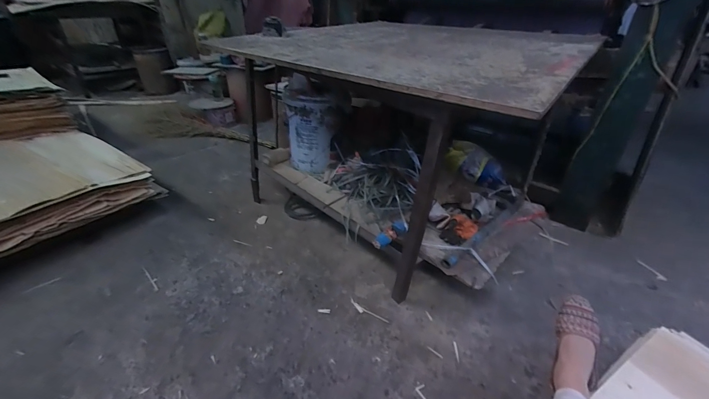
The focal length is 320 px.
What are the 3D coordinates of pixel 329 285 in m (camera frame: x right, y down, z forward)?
(-0.102, 0.344, 1.284)

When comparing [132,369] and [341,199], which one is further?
[341,199]

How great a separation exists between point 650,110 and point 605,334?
5.562 ft

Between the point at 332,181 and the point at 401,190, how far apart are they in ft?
1.071

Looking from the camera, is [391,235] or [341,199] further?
[341,199]

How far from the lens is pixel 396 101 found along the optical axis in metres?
0.926

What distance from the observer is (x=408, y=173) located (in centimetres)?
138.5

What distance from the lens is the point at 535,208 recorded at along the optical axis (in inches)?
54.79

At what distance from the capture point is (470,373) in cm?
98.6

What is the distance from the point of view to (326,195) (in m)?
1.407

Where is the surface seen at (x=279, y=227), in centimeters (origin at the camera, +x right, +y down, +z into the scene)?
(-37.8, 14.3, 162.1)

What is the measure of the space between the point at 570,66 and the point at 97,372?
1.711 meters

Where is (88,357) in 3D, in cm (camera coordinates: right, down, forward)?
(-83.3, 49.3, 100.5)

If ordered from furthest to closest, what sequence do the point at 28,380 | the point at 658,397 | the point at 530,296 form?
the point at 530,296 → the point at 28,380 → the point at 658,397

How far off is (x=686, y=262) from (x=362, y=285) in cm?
154.4

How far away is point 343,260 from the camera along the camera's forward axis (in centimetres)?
142.9

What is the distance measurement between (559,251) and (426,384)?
96.9cm

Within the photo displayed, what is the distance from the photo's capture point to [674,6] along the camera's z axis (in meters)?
1.157

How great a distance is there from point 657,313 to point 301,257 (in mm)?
1427

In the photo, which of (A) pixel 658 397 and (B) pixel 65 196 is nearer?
(A) pixel 658 397

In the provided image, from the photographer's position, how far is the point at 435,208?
3.965 feet

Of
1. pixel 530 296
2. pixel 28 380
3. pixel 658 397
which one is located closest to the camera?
pixel 658 397

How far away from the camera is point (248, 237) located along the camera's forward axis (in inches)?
61.03
